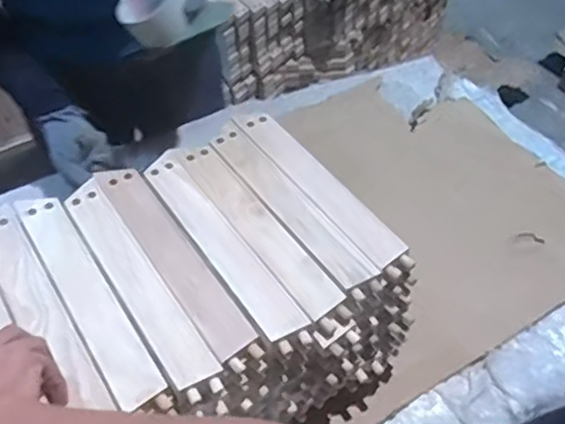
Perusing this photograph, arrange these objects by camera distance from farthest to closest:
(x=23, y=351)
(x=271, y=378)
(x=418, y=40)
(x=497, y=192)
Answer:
(x=418, y=40) > (x=497, y=192) > (x=271, y=378) > (x=23, y=351)

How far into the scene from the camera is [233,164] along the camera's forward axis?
0.780 metres

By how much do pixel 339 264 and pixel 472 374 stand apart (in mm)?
268

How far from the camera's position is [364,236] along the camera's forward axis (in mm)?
690

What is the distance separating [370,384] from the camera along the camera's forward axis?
2.587ft

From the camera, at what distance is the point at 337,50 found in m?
2.098

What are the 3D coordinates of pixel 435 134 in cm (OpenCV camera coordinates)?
(26.1, -13.3, 110.2)

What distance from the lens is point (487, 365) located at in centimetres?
80.9

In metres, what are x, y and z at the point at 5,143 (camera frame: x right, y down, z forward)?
(-0.803, -0.199, 1.961)

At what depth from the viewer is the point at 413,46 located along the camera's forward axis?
2.363m

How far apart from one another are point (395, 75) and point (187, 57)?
0.382m

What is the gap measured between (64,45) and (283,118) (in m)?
0.384

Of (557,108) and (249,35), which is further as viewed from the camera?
(557,108)

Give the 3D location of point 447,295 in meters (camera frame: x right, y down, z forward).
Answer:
(0.218, 0.110, 0.854)

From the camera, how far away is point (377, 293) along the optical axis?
0.685 meters

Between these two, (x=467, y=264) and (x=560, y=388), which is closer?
(x=560, y=388)

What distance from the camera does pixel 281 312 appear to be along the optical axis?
24.92 inches

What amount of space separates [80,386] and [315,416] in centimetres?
29.4

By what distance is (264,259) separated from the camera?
68.2 centimetres

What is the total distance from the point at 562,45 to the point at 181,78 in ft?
6.229

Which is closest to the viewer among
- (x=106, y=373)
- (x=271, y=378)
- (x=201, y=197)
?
(x=106, y=373)

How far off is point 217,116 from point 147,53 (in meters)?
0.304

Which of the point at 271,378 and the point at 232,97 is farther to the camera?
the point at 232,97
